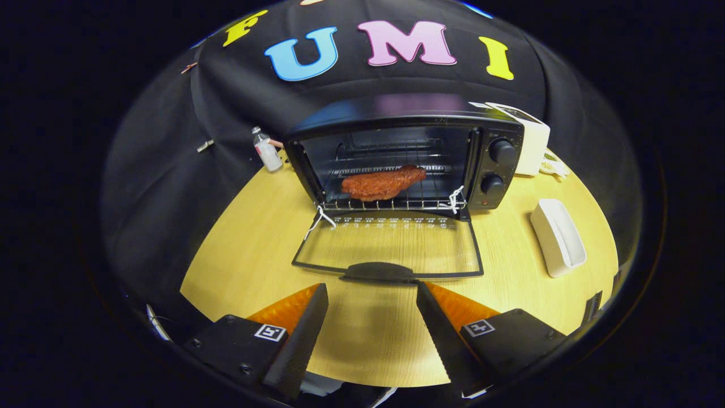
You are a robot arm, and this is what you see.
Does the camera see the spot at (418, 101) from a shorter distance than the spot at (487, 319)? No
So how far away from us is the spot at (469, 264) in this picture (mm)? 225
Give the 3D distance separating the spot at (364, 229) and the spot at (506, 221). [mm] 254
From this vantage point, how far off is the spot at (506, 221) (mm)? 258
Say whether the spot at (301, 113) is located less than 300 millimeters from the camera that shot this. No
